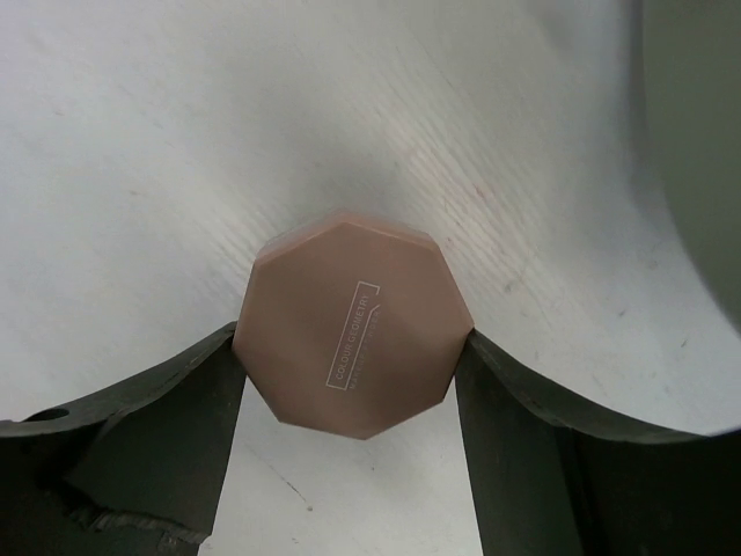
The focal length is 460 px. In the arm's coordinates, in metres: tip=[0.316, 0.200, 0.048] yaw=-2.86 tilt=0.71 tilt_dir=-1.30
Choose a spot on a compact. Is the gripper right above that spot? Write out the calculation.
Compact: pixel (353, 338)
Spot straight below the gripper: (351, 335)
Gap right in the image ~ 0.002 m
Gap up in the image ~ 0.006 m
Image right, in the arm's axes = (cos(yaw), sin(yaw)) = (cos(-2.86), sin(-2.86)) = (-0.961, -0.278)
Image up, in the arm's axes = (-sin(yaw), cos(yaw)) = (0.278, -0.961)
Move = gap right * image right + gap up * image up = 0.002 * (-0.961, -0.278) + 0.006 * (0.278, -0.961) = (0.000, -0.006) m
Target = tip + move = (0.316, 0.200) + (0.000, -0.006) = (0.316, 0.194) m
Distance to move = sqrt(0.000**2 + (-0.006)**2) = 0.006 m
Lined up (within 0.02 m)? 0.006 < 0.02, so yes
